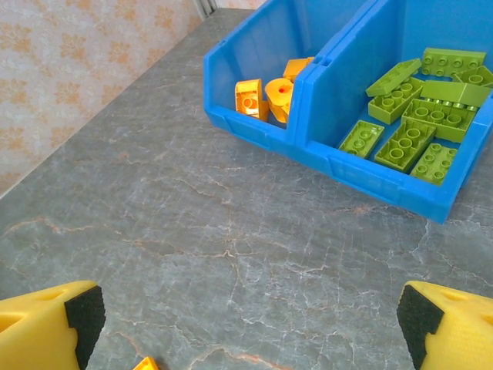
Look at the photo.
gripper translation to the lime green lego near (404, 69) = Right 18.7 centimeters, up 3.7 centimeters, forward 31.5 centimeters.
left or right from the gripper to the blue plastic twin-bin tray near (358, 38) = Right.
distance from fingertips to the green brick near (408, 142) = 29.1 centimeters.
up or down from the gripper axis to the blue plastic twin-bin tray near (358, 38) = Up.
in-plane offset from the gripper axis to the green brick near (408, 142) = Right 16.8 centimeters, down 2.9 centimeters.
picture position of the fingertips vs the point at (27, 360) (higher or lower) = Higher.
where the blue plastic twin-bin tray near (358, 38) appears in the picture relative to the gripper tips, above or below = Above.
